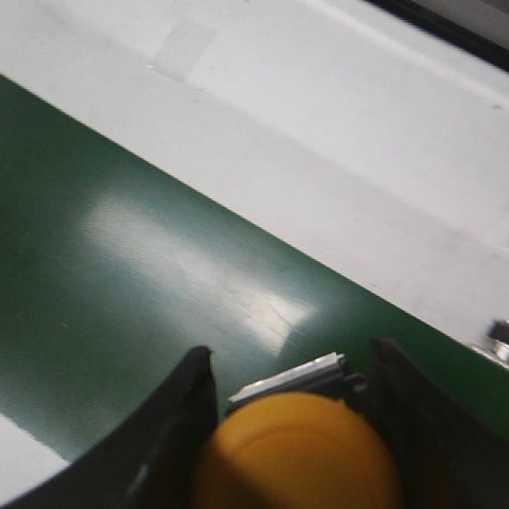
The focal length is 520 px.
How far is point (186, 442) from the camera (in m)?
0.084
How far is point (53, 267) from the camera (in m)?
0.276
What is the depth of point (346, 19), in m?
0.372
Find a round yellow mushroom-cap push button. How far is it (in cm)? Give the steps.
Location: (294, 451)
Edges: (204, 450), (387, 450)
Span in the image = 387 - 204 = 183 px
Actual span ≈ 3.1 cm
Depth = focal length · actual span / span in the image = 520 · 3.1 / 183 = 8.8 cm
